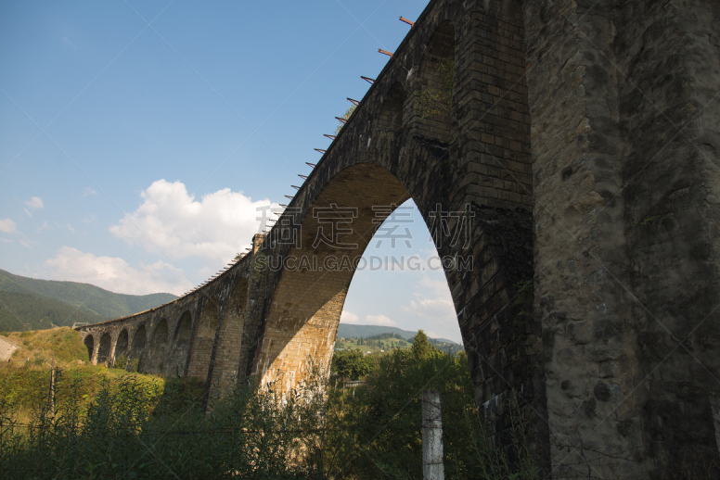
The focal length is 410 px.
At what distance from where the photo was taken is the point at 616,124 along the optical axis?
9.11 feet

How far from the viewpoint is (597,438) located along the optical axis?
2293mm

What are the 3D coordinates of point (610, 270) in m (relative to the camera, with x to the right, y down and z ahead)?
(1.50, 0.18, 2.45)

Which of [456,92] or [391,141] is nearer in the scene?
[456,92]

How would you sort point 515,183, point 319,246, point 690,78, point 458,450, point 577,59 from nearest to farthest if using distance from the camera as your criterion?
point 690,78 → point 577,59 → point 515,183 → point 458,450 → point 319,246

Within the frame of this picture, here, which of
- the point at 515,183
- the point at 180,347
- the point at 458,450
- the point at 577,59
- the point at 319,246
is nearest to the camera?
the point at 577,59

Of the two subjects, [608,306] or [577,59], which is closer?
[608,306]

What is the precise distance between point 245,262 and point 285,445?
10447mm

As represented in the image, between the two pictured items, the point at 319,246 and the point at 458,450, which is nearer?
the point at 458,450

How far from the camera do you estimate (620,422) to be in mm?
2226

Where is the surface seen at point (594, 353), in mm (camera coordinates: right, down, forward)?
(1369, 665, 2394)

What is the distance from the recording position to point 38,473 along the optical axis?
2.73 metres

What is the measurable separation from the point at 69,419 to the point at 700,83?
17.6ft

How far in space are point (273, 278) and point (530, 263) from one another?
8.66m

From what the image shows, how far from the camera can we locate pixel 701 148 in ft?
7.40

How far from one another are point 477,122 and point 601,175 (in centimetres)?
161

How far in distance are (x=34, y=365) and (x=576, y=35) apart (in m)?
17.0

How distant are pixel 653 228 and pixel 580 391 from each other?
1047 mm

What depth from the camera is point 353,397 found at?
8.20 meters

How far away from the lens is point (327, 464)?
17.6 ft

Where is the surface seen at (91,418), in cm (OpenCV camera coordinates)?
(-235, 156, 362)

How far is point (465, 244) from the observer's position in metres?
3.58

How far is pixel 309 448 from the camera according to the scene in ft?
17.7
